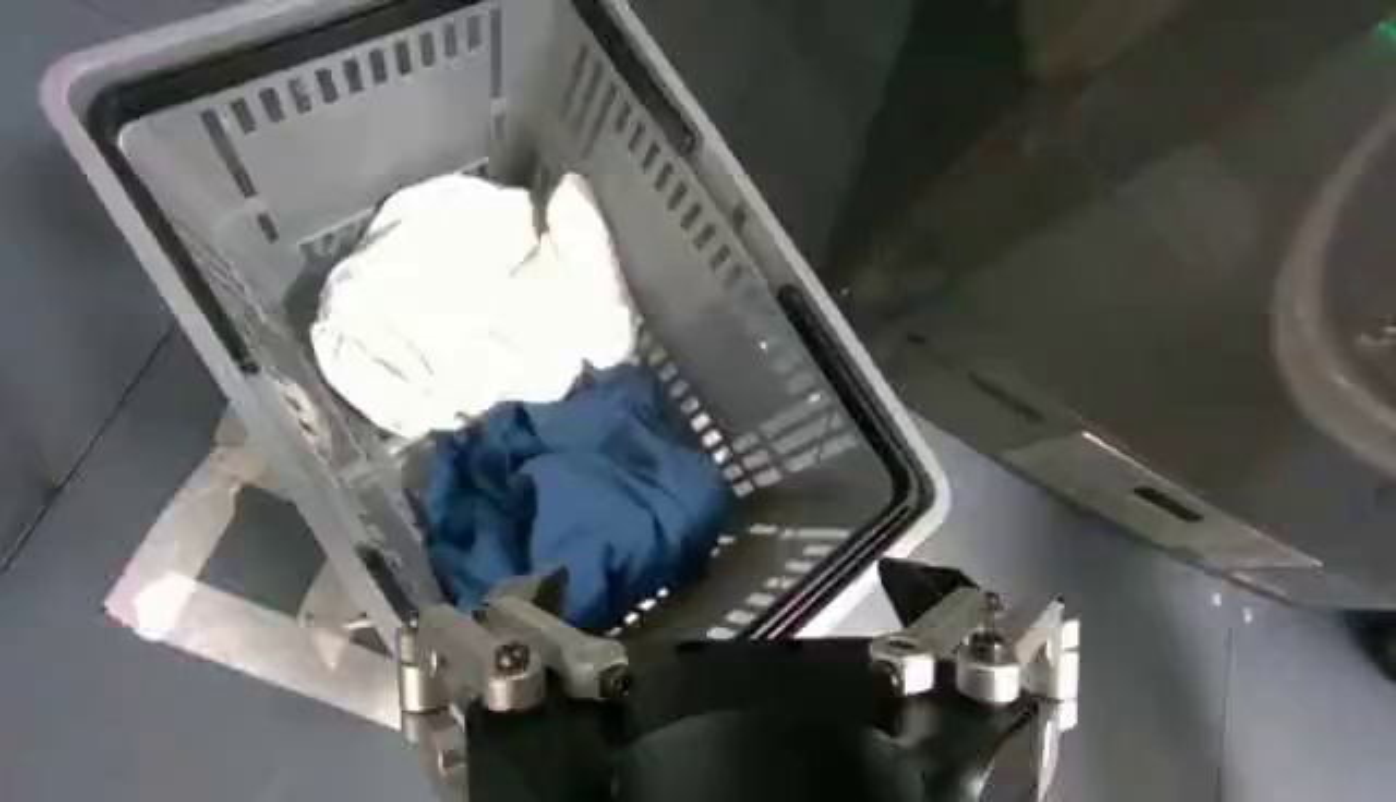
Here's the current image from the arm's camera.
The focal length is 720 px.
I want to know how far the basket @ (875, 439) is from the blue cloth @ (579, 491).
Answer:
18.9 centimeters
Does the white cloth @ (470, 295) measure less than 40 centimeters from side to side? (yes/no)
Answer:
yes
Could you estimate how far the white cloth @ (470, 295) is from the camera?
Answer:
51.8 centimeters
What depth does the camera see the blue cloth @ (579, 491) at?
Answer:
46.2 centimeters
